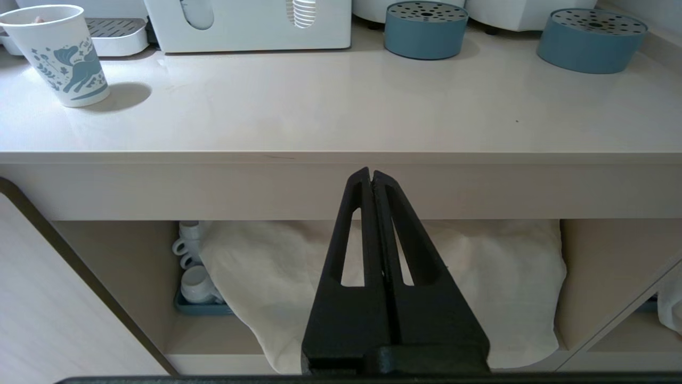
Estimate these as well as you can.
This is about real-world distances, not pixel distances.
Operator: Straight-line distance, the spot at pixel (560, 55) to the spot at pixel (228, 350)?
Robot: 29.7 inches
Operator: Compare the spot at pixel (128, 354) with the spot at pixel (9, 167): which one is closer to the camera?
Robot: The spot at pixel (9, 167)
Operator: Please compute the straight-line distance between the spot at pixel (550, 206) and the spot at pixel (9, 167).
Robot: 22.7 inches
